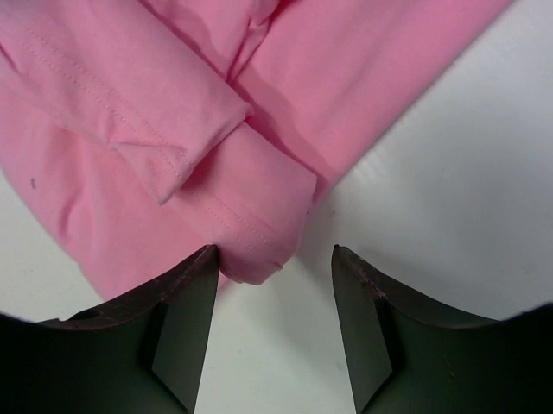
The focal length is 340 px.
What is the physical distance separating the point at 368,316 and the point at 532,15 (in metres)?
0.128

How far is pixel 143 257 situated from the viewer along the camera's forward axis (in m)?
0.181

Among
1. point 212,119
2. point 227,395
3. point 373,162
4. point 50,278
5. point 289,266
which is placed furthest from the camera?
point 50,278

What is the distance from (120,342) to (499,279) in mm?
152

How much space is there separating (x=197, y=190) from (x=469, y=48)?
0.408 feet

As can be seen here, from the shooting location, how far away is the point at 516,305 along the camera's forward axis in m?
0.146

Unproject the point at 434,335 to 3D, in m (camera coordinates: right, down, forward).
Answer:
(0.025, 0.020, 0.052)

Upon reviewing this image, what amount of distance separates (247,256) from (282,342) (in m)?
0.077

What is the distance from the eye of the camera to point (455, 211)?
14.7 centimetres

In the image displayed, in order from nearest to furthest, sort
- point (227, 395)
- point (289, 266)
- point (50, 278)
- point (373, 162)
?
point (373, 162), point (289, 266), point (227, 395), point (50, 278)

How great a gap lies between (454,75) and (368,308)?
0.348ft

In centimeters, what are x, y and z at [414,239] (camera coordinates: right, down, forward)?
(6.5, 1.5, 15.6)

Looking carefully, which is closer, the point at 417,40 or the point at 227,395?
the point at 417,40

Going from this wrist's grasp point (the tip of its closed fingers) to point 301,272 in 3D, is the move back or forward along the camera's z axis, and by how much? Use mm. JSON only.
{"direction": "forward", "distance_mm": 29}

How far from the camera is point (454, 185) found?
146mm

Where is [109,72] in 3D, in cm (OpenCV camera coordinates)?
(-6.9, -5.6, 14.2)

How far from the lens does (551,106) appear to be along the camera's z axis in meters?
0.129

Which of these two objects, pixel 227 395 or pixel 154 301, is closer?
pixel 154 301

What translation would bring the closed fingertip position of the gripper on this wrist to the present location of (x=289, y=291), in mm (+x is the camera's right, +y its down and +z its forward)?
(8, 26, 34)

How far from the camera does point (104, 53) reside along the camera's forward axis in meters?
0.141

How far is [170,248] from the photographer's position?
0.176 m

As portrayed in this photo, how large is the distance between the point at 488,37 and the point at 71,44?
0.171m

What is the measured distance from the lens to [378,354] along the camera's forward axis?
81 millimetres

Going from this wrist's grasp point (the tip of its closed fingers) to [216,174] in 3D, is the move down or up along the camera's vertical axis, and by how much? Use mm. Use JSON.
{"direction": "up", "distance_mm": 34}

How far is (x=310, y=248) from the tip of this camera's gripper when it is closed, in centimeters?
3.1

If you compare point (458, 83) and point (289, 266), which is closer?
point (458, 83)

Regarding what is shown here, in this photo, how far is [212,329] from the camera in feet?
0.678
